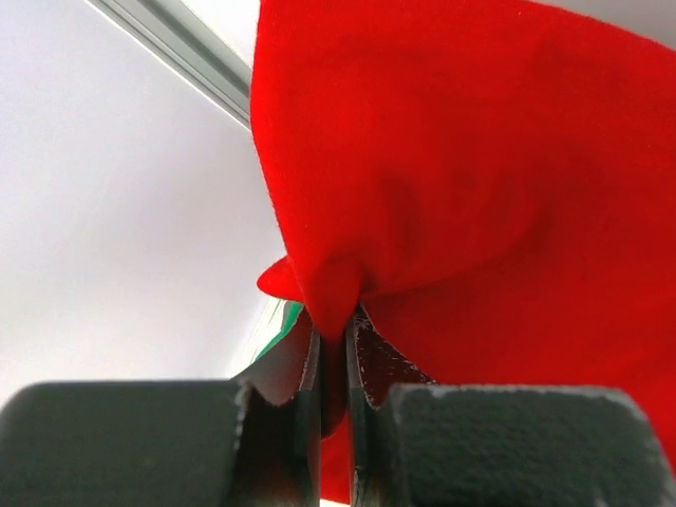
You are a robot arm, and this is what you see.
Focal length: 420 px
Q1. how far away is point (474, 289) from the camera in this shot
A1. 154 mm

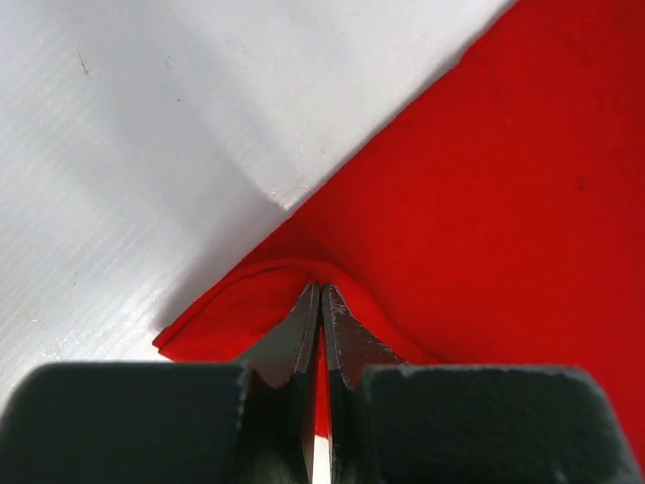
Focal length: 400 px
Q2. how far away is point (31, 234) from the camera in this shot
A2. 160 mm

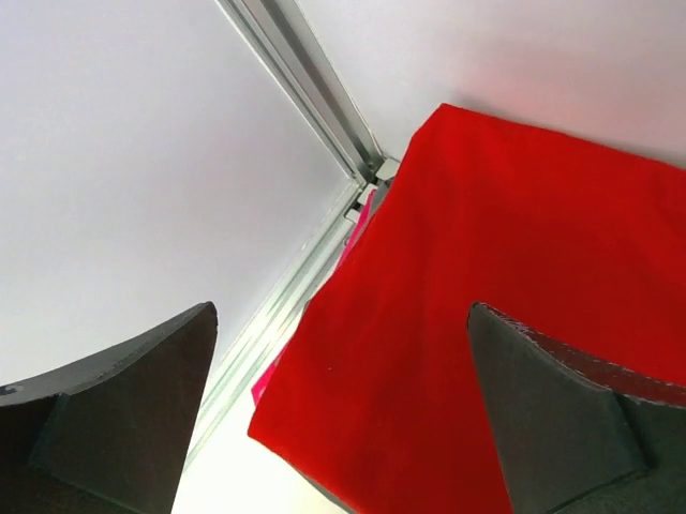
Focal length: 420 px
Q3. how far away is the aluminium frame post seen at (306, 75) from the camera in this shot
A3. 295 mm

